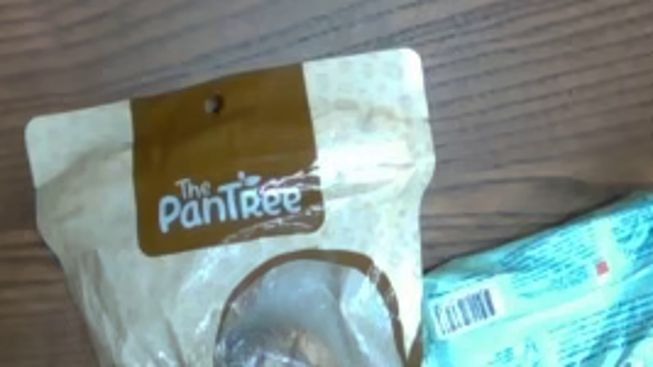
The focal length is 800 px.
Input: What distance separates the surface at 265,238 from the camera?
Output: Around 0.289 metres.
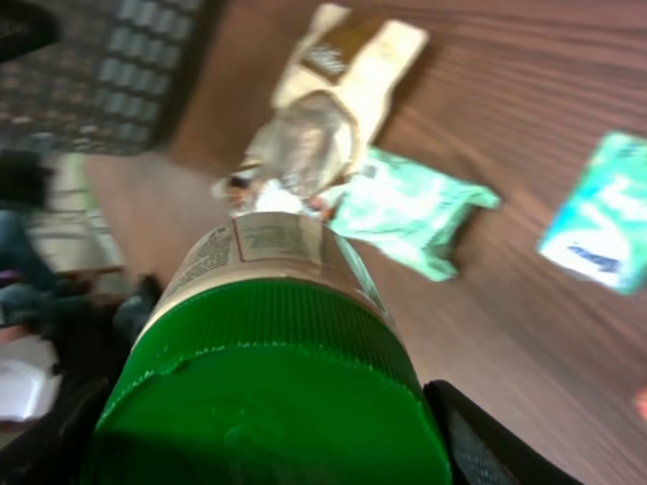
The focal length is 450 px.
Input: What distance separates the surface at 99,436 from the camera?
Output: Around 0.069 metres.
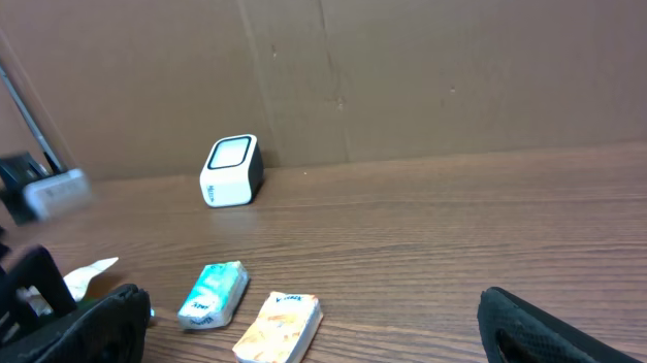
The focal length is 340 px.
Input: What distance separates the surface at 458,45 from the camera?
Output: Around 0.510 metres.
